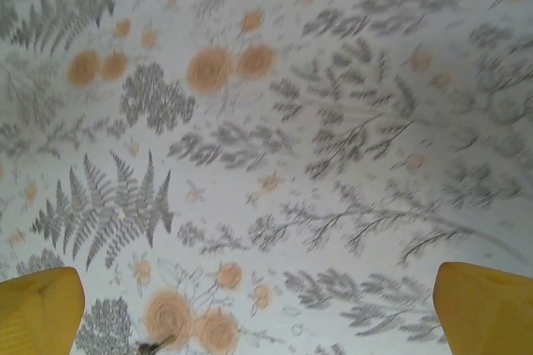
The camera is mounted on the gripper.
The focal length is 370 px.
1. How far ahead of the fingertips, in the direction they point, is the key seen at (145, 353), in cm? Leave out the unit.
10.5
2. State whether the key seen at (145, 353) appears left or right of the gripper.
left
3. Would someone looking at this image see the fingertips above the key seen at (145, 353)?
yes
